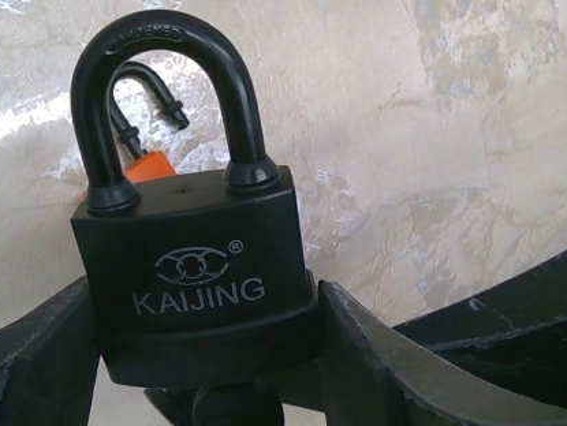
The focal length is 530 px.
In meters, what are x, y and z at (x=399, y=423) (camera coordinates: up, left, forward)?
(-0.028, -0.015, 0.073)

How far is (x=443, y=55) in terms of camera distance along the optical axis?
0.340 meters

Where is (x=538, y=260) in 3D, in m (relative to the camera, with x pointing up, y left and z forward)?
(-0.033, -0.182, 0.396)

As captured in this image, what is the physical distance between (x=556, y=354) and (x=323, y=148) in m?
0.178

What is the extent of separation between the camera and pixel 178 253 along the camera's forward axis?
0.387 feet

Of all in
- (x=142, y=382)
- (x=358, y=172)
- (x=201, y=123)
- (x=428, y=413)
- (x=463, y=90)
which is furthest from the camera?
(x=463, y=90)

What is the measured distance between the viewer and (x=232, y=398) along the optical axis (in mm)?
149

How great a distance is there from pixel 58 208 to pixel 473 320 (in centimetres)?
17.1

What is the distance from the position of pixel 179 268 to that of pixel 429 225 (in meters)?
0.248

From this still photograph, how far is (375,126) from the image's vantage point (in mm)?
314

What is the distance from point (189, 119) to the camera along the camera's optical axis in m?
0.255

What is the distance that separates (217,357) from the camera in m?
0.126

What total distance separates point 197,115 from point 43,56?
0.244ft

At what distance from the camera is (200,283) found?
121mm

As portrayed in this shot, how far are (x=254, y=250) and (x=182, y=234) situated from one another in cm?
1.7

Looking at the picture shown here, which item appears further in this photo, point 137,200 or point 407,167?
point 407,167

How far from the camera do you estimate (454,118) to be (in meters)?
0.347

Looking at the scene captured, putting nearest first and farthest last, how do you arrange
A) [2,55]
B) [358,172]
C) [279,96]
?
[2,55]
[279,96]
[358,172]

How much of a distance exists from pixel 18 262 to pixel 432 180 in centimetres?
24.1

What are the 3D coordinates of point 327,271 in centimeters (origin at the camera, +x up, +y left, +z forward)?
(-3.2, -2.4, 30.1)

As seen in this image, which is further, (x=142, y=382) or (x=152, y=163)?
(x=152, y=163)

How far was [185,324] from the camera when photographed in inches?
4.92

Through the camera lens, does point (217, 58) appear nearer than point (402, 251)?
Yes
